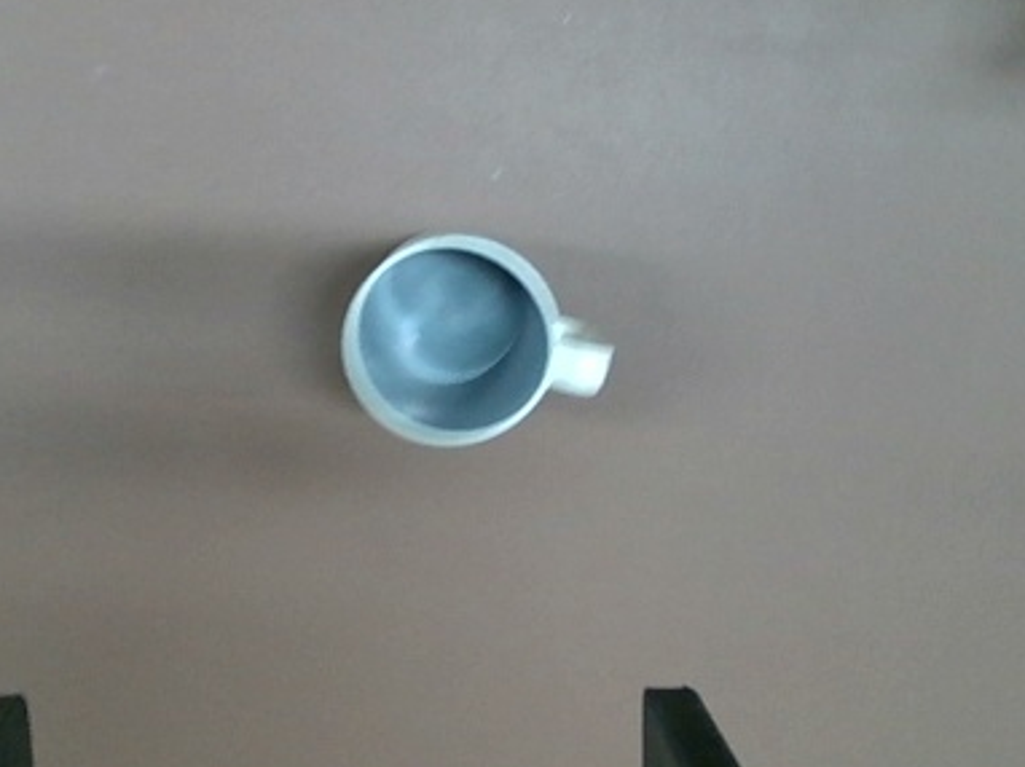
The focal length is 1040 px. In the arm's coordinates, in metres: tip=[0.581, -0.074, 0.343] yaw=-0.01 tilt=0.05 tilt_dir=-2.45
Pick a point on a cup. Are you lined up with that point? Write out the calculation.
Cup: at (460, 339)
Going straight down, the gripper lands at: (405, 349)
Gap right in the image ≈ 0.026 m
Gap up in the image ≈ 0.004 m
Image right, in the arm's axes = (cos(yaw), sin(yaw)) = (cos(-0.01), sin(-0.01)) = (1.000, -0.010)
Image up, in the arm's axes = (-sin(yaw), cos(yaw)) = (0.010, 1.000)
Move = gap right · image right + gap up · image up = 0.026 · (1.000, -0.010) + 0.004 · (0.010, 1.000) = (0.026, 0.004) m
Goal = tip + move = (0.581, -0.074) + (0.026, 0.004) = (0.607, -0.070) m
Distance to move = √(0.026² + 0.004²) = 0.026 m
Lined up (within 0.02 m)? 0.026 ≥ 0.02, so no
